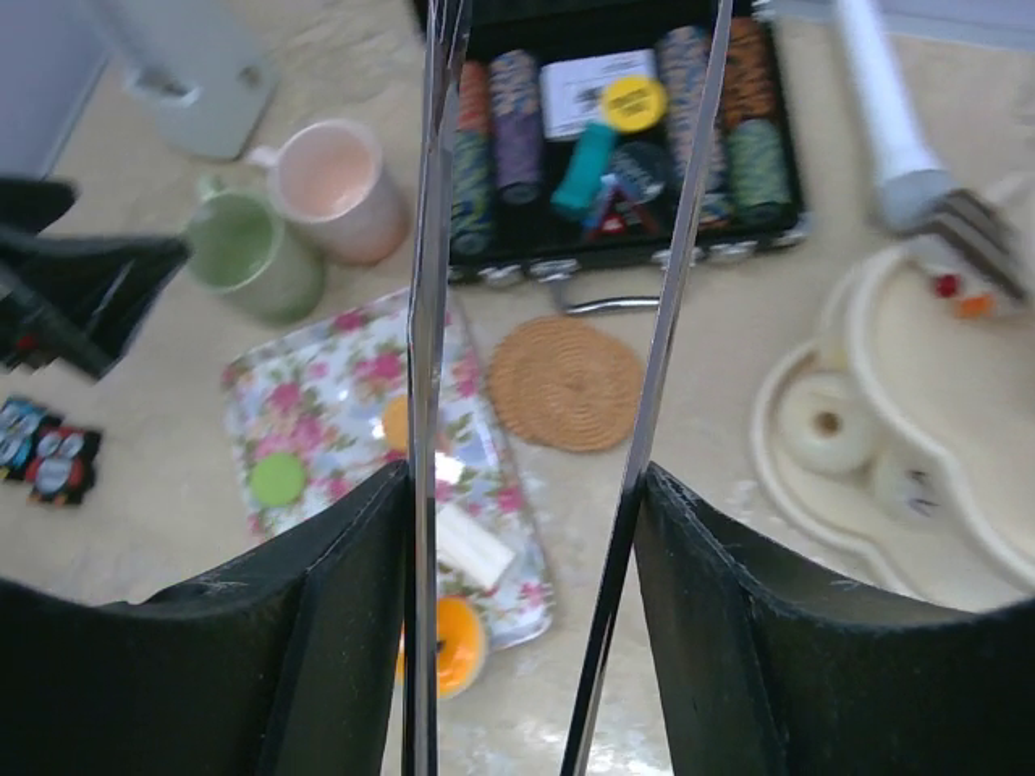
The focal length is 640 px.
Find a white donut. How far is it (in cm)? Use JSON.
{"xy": [828, 429], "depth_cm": 43.8}
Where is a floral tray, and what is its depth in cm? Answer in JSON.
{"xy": [308, 395], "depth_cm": 53.9}
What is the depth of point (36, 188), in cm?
34.3
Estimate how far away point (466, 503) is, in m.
0.497
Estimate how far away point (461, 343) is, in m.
0.528
